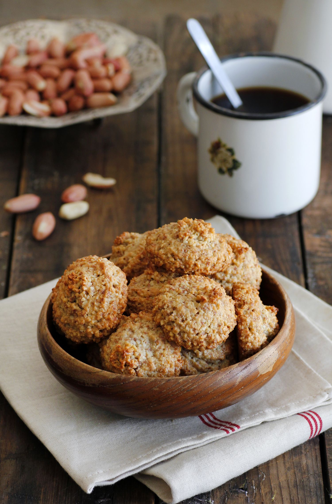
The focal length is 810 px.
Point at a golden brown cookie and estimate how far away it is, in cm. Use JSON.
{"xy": [188, 247], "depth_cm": 44.2}
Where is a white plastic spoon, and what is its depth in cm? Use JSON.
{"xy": [213, 61], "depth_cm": 58.6}
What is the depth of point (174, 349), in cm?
42.4
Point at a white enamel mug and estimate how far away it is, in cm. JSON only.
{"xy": [256, 140], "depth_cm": 55.7}
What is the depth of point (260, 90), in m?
0.609
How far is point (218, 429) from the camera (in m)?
0.445
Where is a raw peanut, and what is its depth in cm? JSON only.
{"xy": [22, 203], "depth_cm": 61.1}
